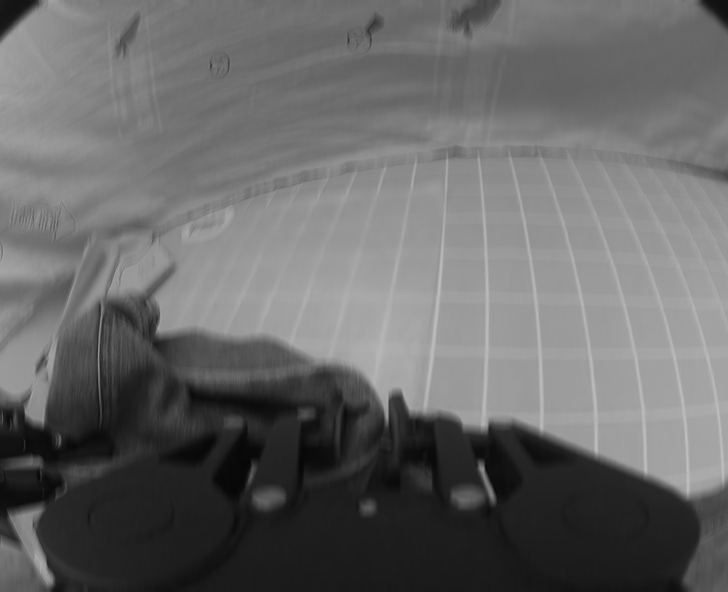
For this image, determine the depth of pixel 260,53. 309 millimetres.
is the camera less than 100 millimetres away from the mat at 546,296 No.
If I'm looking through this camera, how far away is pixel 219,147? 408 millimetres.
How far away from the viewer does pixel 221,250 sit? 370 millimetres.
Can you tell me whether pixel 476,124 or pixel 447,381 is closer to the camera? Pixel 447,381.
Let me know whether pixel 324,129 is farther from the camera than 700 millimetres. No.
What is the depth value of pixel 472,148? 360 millimetres.
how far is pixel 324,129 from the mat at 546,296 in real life 337 millimetres.
